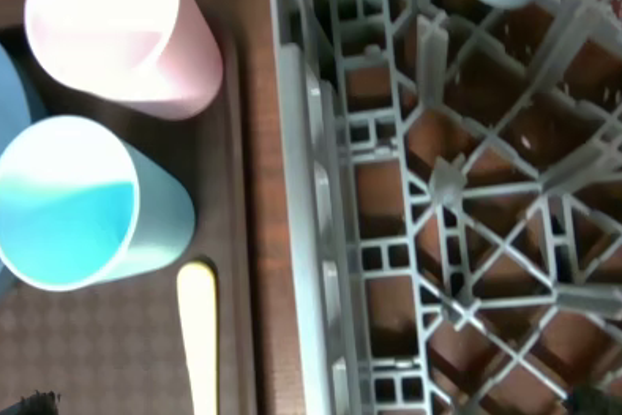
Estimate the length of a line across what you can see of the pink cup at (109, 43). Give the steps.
Real size ≈ 8.5 cm
Edges: (30, 43), (215, 43)
Size in pixels = 215 - 30 = 185 px
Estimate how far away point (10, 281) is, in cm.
29.7
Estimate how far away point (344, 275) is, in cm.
22.3
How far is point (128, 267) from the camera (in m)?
0.239
